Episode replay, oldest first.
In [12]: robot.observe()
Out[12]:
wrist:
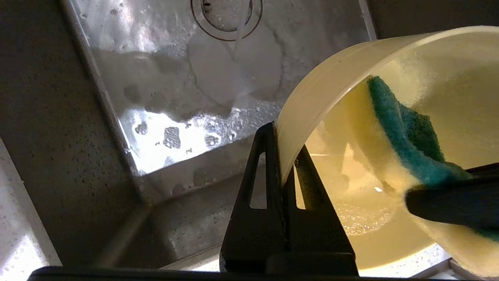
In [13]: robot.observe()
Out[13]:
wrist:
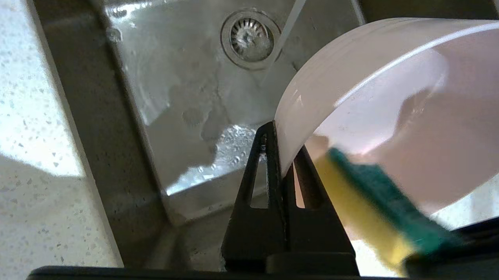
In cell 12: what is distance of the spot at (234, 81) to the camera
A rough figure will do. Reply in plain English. Approximately 0.43m.
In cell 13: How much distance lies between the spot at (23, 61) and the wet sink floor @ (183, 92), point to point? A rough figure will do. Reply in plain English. It comes to 0.25m.
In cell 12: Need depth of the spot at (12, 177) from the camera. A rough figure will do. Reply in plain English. The spot at (12, 177) sits about 0.20m away.
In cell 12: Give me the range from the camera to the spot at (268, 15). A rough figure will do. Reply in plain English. The depth is 0.44m.
